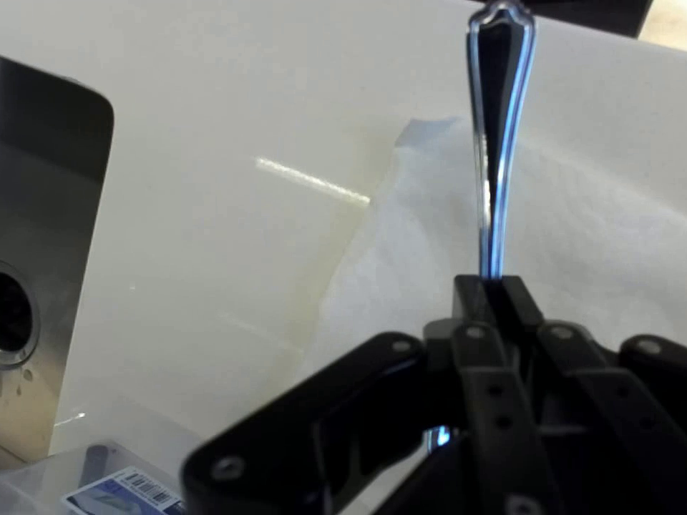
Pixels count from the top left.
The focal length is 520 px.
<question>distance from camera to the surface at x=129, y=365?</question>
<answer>Depth: 11.9 inches.</answer>
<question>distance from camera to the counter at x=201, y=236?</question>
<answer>Depth: 10.8 inches.</answer>
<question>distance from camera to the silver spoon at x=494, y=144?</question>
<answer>Depth: 5.8 inches.</answer>
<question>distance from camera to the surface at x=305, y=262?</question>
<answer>Depth: 9.9 inches.</answer>
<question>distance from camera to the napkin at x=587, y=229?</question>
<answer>Depth: 7.8 inches.</answer>
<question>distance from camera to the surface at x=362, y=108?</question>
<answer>Depth: 9.2 inches.</answer>
